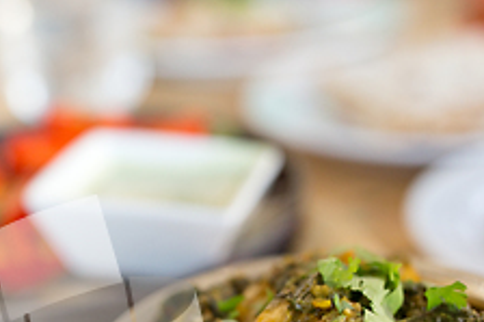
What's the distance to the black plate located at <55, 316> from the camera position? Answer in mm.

About 449 millimeters.

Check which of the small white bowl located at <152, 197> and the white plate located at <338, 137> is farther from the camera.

The more distant is the white plate.

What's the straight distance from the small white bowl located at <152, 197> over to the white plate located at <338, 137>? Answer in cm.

They're about 14.5 centimeters apart.

